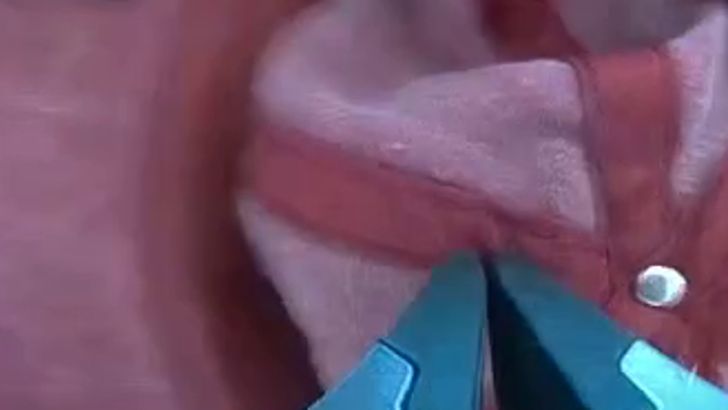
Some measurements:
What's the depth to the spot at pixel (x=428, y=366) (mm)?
~69 mm
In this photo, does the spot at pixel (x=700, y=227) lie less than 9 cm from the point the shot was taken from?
No
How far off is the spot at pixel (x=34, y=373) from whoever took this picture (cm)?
~16.1 cm
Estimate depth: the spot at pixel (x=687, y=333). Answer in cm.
~12.0 cm
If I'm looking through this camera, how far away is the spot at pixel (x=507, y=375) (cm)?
~9.1 cm
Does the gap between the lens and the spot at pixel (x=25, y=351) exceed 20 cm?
No
